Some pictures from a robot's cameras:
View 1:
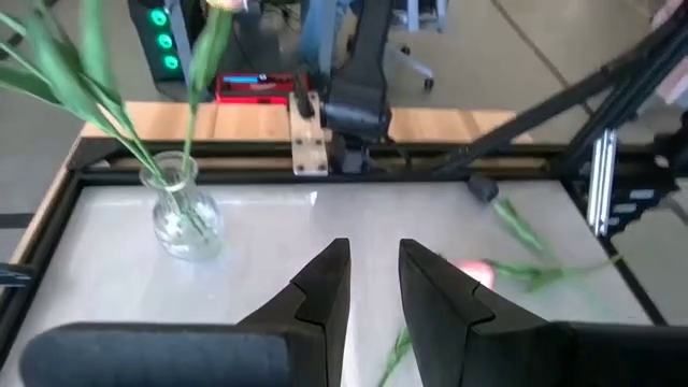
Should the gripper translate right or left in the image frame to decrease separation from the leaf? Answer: Left.
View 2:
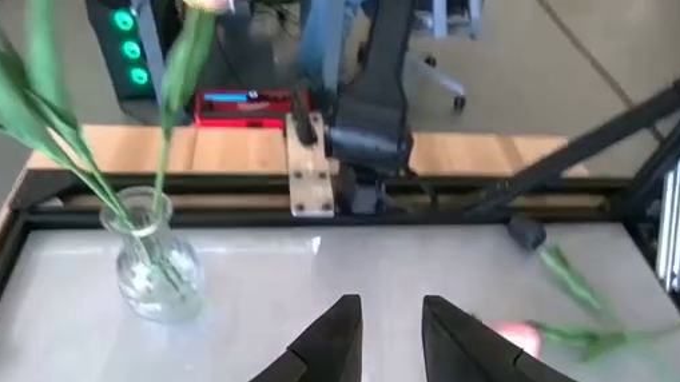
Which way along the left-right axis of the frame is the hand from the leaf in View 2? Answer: Right.
